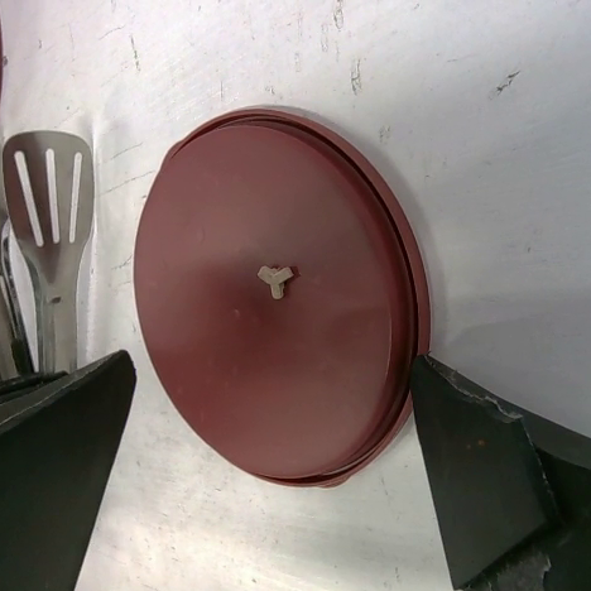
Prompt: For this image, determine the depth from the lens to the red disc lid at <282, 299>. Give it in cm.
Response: 17.2 centimeters

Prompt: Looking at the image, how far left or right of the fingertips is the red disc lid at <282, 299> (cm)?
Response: right 0.3 centimeters

